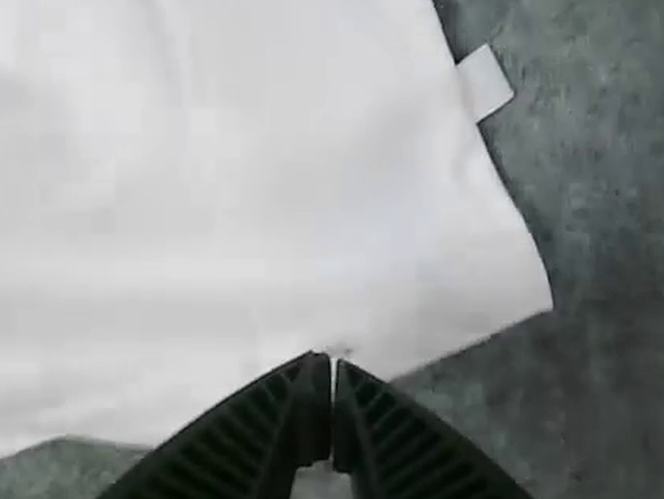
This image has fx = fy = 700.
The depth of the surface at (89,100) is 6.2 inches.
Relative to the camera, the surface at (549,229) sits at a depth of 6.8 inches.
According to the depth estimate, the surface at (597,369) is 7.3 inches from the camera.
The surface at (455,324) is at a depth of 7.0 inches.
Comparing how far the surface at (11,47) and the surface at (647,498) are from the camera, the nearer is the surface at (11,47).
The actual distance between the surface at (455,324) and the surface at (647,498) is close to 3.2 inches.
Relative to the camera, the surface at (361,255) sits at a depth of 6.7 inches.
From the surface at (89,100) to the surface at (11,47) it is 0.7 inches.
